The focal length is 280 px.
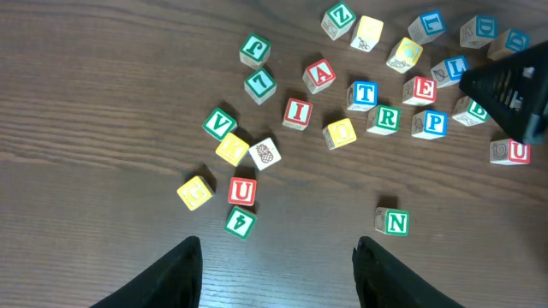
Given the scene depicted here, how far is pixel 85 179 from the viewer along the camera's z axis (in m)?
0.345

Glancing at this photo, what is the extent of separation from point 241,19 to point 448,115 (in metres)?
0.319

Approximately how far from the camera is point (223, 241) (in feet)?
1.151

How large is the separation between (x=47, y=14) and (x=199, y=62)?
207 millimetres

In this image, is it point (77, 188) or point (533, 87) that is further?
point (77, 188)

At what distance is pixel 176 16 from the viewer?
37.4 centimetres

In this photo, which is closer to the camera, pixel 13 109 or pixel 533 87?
pixel 533 87

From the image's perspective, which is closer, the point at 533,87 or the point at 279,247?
the point at 533,87

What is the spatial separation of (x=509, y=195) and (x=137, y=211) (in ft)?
1.652

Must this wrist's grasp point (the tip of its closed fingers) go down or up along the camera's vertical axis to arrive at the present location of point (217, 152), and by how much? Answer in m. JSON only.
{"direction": "up", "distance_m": 0.036}

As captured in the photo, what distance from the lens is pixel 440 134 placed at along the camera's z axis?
35.5 centimetres

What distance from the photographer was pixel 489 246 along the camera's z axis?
0.377 m

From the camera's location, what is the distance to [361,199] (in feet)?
1.213

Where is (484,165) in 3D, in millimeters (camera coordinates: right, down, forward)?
(293, 16, 387)

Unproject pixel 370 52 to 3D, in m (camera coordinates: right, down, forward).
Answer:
(0.133, -0.144, 0.390)

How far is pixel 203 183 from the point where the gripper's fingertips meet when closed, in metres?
0.245

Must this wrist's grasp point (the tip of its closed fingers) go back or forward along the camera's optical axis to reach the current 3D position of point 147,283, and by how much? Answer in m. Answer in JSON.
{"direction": "back", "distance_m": 0.033}

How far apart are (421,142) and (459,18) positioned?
0.653 feet

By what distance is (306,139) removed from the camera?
372 millimetres

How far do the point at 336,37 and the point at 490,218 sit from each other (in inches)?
12.94

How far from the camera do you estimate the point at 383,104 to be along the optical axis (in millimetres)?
385

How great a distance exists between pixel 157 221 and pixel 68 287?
0.423 ft

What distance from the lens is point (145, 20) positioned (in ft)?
1.215

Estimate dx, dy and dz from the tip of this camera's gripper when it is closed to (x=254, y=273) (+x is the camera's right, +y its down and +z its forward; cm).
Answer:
(-2.6, 11.6, 25.5)

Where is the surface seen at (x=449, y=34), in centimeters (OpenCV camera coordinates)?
(25.3, -17.5, 40.3)
